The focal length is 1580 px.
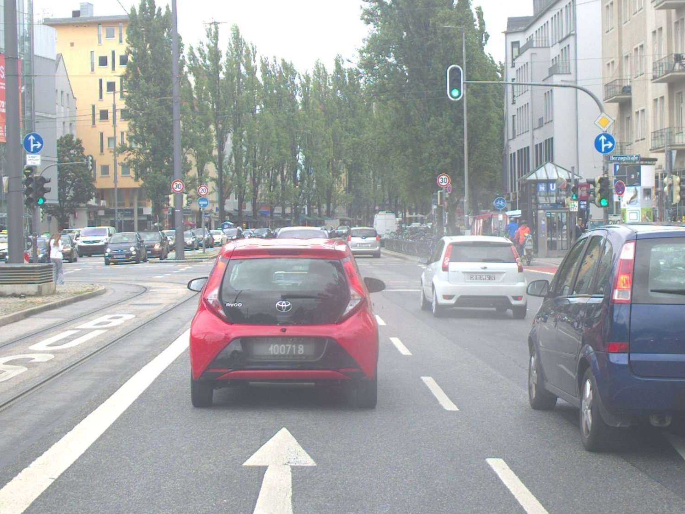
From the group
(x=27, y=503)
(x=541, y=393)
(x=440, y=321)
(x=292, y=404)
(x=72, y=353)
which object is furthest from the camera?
(x=440, y=321)

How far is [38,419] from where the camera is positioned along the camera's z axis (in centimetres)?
1260

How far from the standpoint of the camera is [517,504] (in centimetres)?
891

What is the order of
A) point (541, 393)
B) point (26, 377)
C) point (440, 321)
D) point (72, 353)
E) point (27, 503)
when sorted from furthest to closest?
1. point (440, 321)
2. point (72, 353)
3. point (26, 377)
4. point (541, 393)
5. point (27, 503)

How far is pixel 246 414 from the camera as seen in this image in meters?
13.3

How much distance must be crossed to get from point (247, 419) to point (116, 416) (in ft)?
3.57

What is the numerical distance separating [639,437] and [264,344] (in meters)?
3.56

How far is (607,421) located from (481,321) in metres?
16.1

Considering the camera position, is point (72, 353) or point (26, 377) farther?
point (72, 353)

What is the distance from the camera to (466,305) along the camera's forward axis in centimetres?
2715

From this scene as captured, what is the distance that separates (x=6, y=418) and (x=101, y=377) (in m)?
3.37

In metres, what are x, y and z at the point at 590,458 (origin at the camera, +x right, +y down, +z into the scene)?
(1.71, 1.38, 10.89)

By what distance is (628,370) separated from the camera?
33.5ft

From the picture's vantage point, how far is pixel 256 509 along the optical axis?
8687mm

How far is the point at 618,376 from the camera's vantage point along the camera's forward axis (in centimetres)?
1038

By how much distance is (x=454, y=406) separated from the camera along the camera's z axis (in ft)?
45.7

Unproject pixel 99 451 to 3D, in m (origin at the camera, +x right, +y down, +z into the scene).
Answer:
(-1.68, 1.34, 10.90)

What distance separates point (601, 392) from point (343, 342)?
256 cm

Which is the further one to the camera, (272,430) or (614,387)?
(272,430)

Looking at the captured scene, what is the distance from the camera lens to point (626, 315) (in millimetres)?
10418

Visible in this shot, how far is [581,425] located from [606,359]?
2.56 meters

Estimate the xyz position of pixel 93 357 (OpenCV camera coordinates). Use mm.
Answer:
(-2978, 1195, 18828)

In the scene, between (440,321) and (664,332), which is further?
(440,321)
